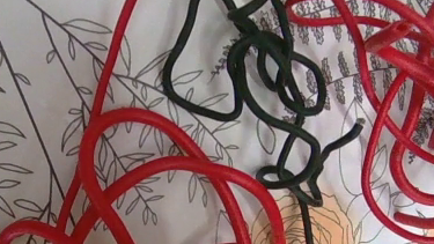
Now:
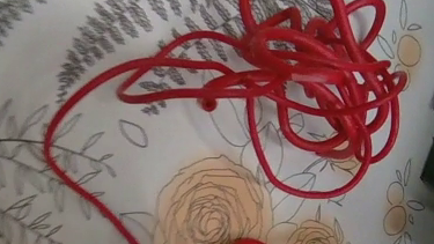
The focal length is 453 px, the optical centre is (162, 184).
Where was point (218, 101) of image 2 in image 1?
[351, 140]
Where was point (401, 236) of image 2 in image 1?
out of view
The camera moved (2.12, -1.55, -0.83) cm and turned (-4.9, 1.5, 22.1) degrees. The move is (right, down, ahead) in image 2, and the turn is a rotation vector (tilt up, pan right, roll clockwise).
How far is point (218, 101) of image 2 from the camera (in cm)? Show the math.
Match in image 1: (351, 140)
Lens distortion: small
With the camera's turn undone = (351, 140) rotated by (4.9, -1.5, -22.1) degrees = (303, 35)
Parallax in x = 303 - 218 = 85 px
Pixels from centre = 303 - 162 = 141 px
Depth = (focal length × move right - pixels from centre × move ahead) / parallax = (453 × 2.12 - 141 × (-0.83)) / 85 = (960.36 - (-117.03)) / 85 = 1077.39 / 85 = 12.7 cm
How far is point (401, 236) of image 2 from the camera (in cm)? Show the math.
Match in image 1: out of view, so can't triangulate
Depth ≈ 16.8 cm
